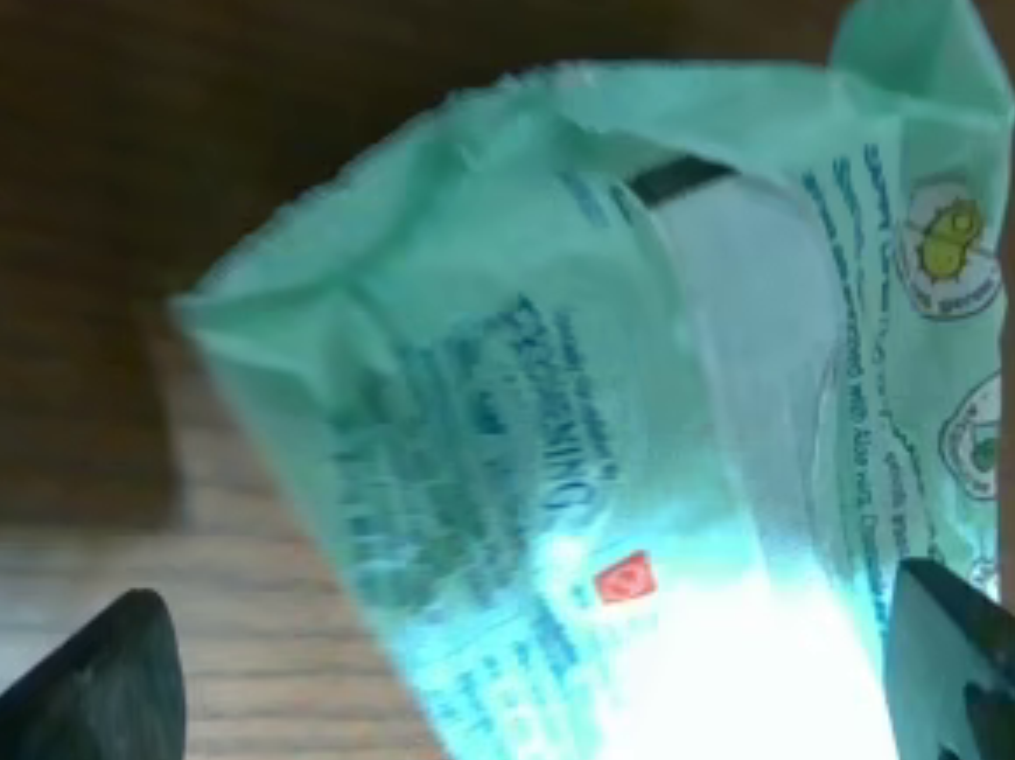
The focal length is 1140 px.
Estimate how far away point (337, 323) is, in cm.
8.9
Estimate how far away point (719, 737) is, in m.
0.107
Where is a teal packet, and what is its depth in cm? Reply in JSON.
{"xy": [512, 316], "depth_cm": 9.0}
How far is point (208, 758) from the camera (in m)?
0.117
